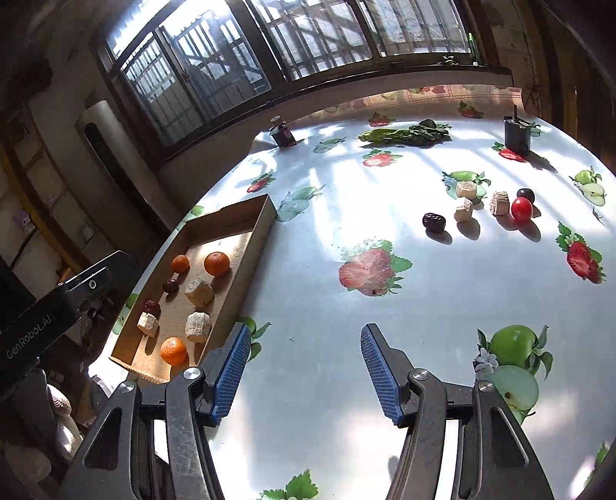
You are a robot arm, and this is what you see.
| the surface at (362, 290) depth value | 214 mm |
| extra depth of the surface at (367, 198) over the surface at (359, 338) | 124 mm |
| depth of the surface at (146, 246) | 1710 mm |
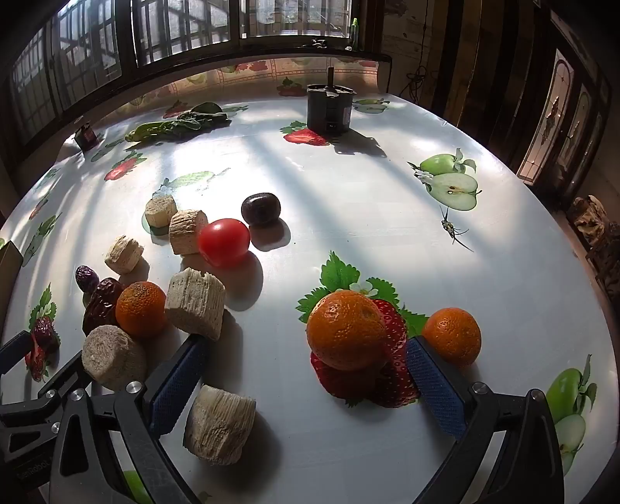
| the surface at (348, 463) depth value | 77 mm |
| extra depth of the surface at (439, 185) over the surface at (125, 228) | 36 mm |
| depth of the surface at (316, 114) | 248 mm |
